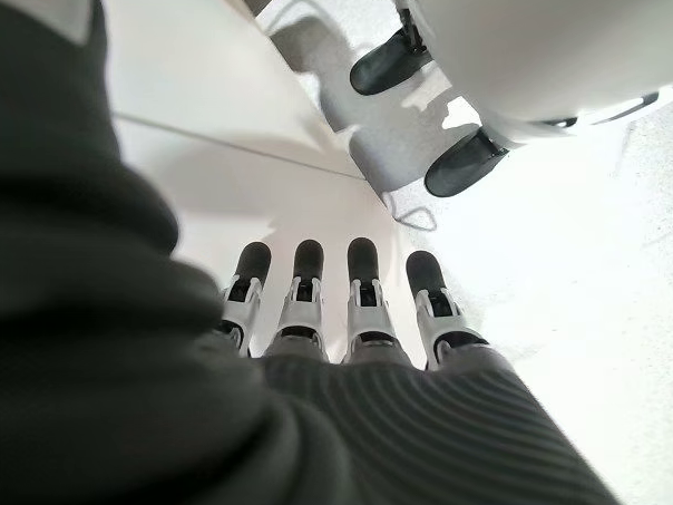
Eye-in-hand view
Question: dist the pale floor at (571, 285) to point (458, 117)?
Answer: Close to 11.8in.

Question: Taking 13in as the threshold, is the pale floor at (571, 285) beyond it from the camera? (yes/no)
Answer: Yes.

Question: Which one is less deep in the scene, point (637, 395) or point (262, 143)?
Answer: Point (262, 143), I think.

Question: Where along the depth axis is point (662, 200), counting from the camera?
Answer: Approximately 18.5in.

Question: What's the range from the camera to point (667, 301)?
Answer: Estimated at 18.8in.

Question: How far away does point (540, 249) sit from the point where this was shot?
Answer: Close to 20.6in.

